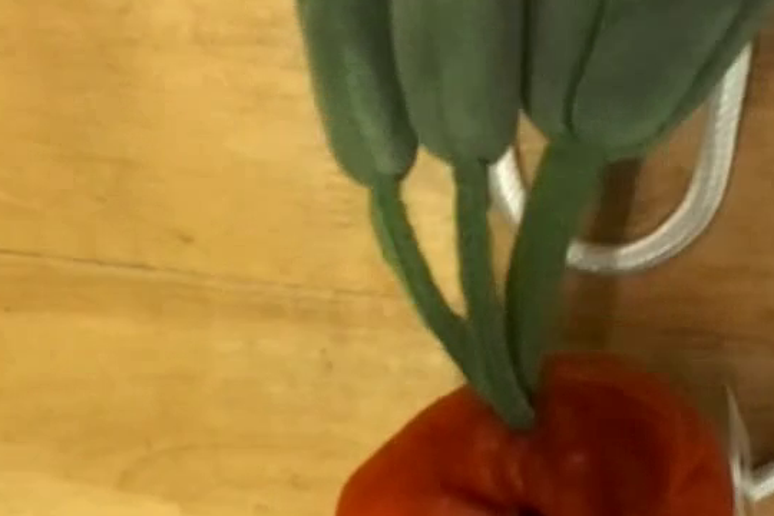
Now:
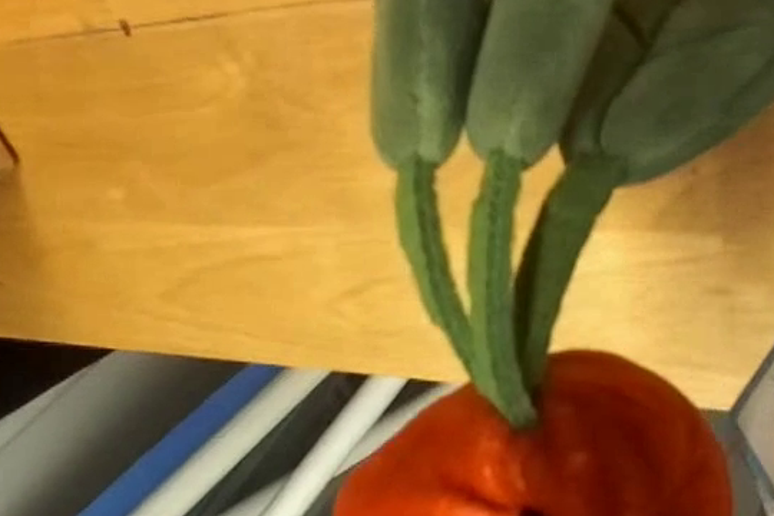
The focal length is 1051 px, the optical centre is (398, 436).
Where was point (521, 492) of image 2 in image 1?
moved
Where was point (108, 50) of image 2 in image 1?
out of view
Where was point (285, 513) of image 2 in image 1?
out of view
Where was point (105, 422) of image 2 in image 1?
out of view
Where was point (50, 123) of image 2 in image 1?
out of view
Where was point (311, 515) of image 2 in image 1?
out of view
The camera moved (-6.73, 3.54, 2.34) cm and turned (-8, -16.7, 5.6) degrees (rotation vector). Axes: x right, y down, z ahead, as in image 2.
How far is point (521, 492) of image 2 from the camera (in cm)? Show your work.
Match in image 1: it moved, so can't triangulate
Depth ≈ 16.0 cm
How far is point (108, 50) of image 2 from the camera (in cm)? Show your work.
Match in image 1: out of view, so can't triangulate
Depth ≈ 37.2 cm
